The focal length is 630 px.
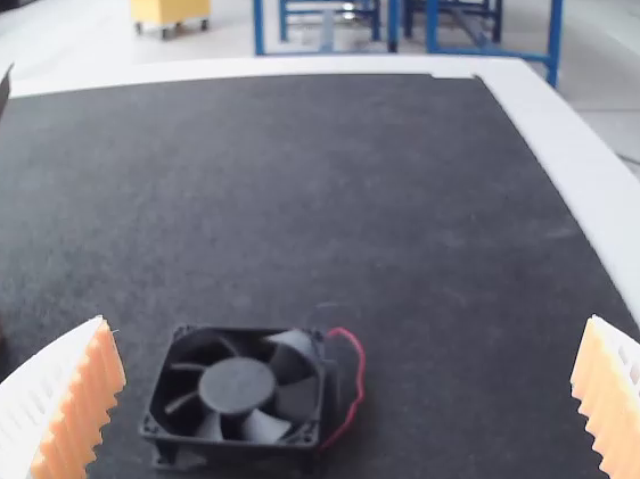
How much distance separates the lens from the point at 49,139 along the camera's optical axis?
0.772m

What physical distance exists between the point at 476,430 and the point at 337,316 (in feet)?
0.446

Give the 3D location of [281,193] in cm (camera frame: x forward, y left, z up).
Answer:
(59.6, 3.6, 4.3)

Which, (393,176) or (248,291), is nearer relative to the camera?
(248,291)

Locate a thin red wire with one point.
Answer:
(361,368)

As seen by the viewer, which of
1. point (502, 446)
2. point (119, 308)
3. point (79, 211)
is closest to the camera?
point (502, 446)

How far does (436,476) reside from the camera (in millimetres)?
306

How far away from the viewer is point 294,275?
1.562 ft

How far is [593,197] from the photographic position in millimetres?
587

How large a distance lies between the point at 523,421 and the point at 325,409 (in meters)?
0.116

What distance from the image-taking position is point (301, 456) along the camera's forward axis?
0.994ft

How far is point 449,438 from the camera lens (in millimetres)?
330

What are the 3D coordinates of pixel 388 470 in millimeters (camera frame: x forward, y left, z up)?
(312, -36, -123)

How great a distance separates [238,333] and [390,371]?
96 mm

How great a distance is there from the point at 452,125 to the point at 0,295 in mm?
555

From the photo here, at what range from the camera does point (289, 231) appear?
1.755ft

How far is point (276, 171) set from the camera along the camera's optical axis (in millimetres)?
644

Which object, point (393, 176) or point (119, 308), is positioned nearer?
point (119, 308)
